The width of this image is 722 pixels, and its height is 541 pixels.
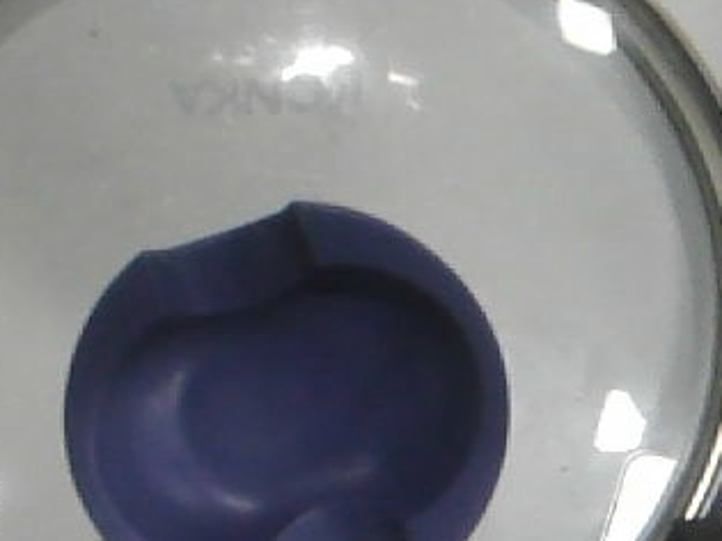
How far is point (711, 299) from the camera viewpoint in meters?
0.216

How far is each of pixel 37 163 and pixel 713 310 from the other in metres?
0.130

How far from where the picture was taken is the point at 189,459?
0.533ft

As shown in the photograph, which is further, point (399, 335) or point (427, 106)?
point (427, 106)

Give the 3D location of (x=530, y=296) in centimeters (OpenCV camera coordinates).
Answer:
(3.2, 0.5, 21.4)

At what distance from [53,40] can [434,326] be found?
3.71 inches

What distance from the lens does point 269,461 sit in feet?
0.540

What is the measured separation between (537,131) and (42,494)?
11.7cm

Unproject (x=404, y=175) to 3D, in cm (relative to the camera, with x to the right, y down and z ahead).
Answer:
(0.8, -1.8, 21.1)

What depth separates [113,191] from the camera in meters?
0.209

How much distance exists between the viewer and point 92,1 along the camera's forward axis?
20.5 centimetres

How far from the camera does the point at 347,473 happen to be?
0.164m

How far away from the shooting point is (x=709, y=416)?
217 millimetres

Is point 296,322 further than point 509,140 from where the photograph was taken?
No

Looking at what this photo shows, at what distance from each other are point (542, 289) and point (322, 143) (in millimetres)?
50

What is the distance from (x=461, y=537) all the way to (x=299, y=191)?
0.262 ft

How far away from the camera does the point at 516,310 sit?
0.215 metres

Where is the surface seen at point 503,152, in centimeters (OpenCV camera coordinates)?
(2.6, -2.2, 21.1)

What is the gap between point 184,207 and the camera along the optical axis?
8.27 inches
